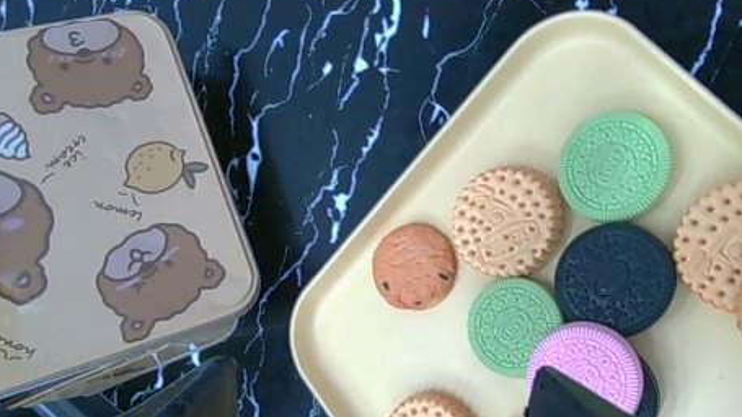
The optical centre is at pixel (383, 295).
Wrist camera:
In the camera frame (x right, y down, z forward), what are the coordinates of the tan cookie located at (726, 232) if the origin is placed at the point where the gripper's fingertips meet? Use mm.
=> (125, -42, 79)
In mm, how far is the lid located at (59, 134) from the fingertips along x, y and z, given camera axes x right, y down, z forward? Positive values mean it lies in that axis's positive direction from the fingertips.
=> (-165, -102, 177)
